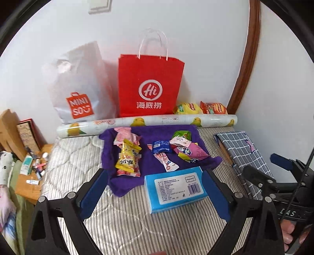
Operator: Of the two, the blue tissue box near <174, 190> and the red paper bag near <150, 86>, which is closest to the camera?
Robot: the blue tissue box
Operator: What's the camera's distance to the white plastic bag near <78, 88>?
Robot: approx. 305 mm
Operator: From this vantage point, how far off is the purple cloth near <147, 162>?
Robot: approx. 370 mm
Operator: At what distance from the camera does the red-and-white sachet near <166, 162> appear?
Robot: approx. 363 mm
